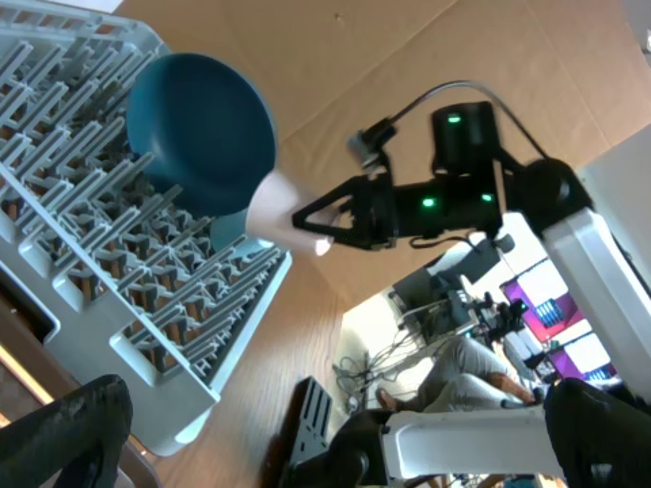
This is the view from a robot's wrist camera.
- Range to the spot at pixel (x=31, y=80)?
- The camera is 53.1 cm from the spot at pixel (x=31, y=80).
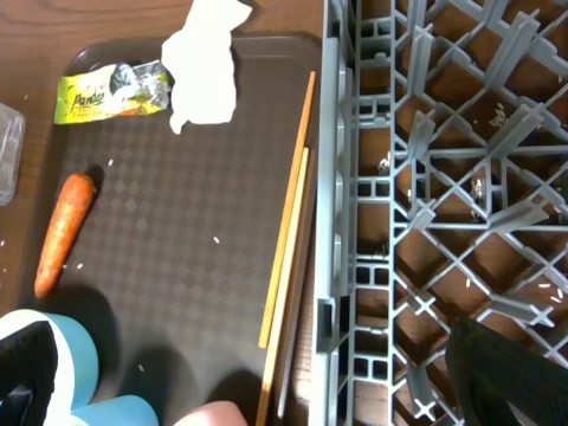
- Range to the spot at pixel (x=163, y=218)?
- The camera is 36.0 cm from the spot at pixel (x=163, y=218).
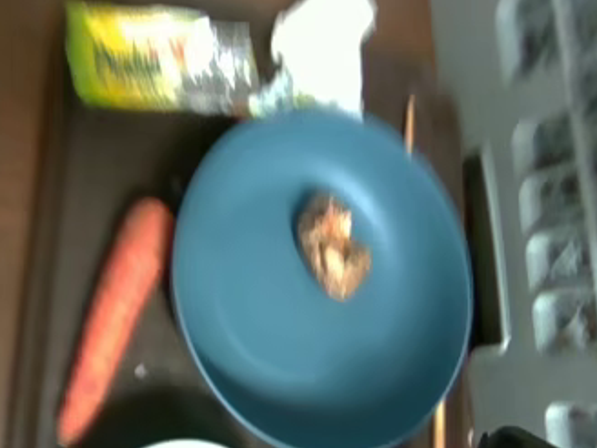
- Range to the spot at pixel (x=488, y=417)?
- The camera is 43.8 cm from the spot at pixel (x=488, y=417).
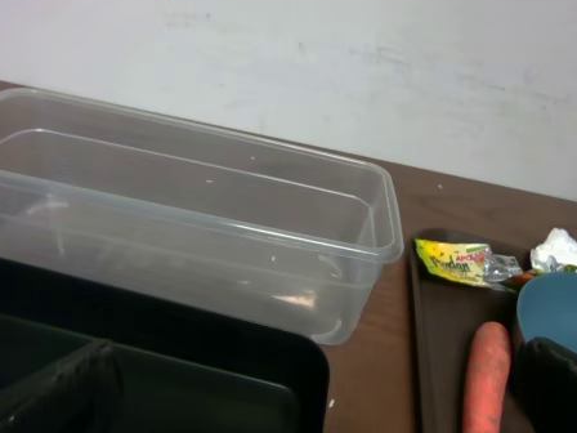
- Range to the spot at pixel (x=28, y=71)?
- The camera is 60.0 cm from the spot at pixel (x=28, y=71).
